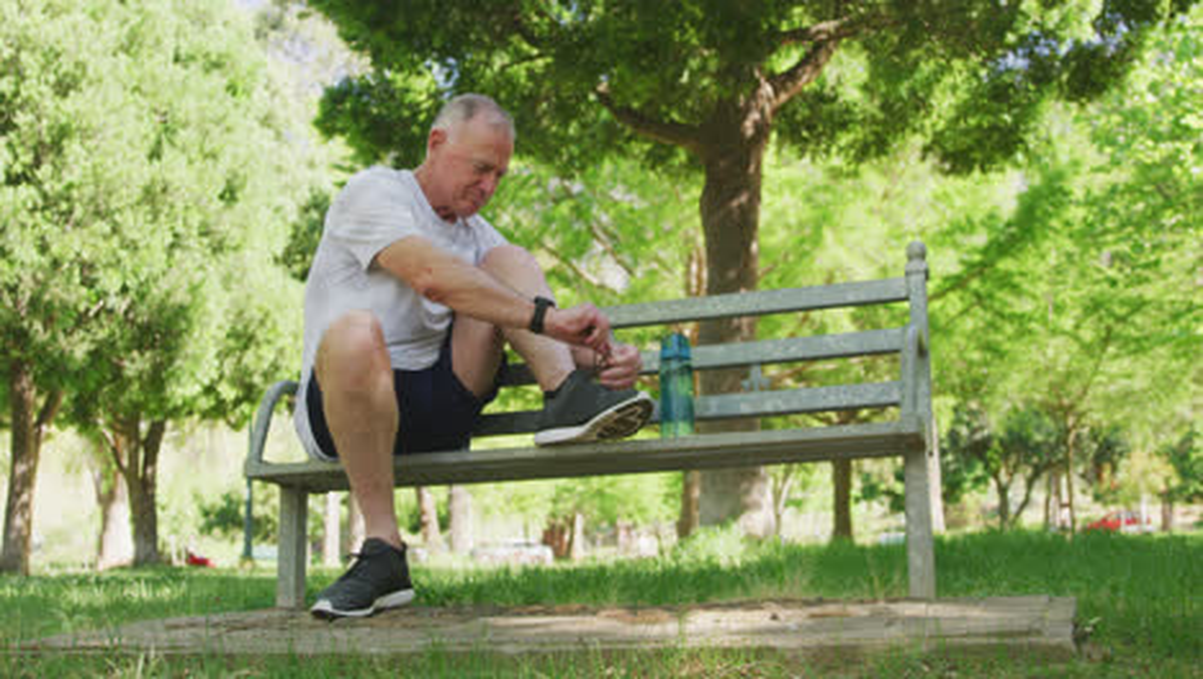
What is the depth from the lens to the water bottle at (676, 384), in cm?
398.2
